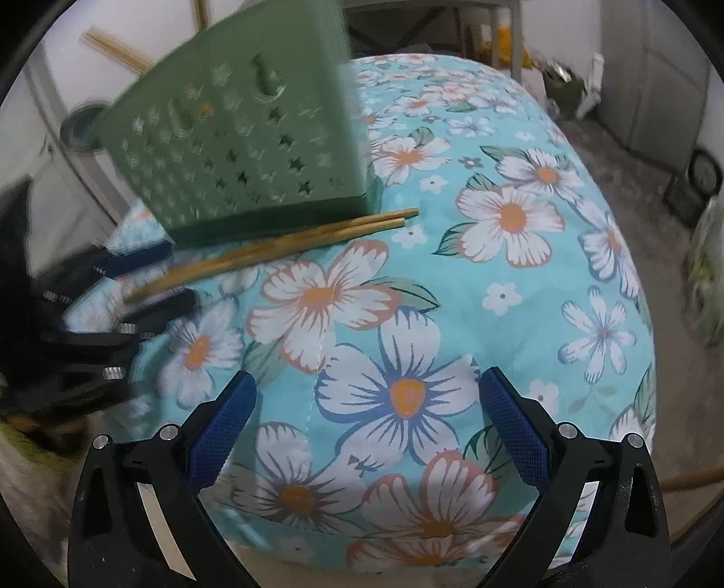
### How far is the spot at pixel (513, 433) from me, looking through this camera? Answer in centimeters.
8

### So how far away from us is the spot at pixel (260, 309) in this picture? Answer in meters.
0.14

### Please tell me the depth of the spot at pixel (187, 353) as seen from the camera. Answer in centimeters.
13

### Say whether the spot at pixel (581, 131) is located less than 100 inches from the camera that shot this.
Yes

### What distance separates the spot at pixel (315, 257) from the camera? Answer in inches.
6

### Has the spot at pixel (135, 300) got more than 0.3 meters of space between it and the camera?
No

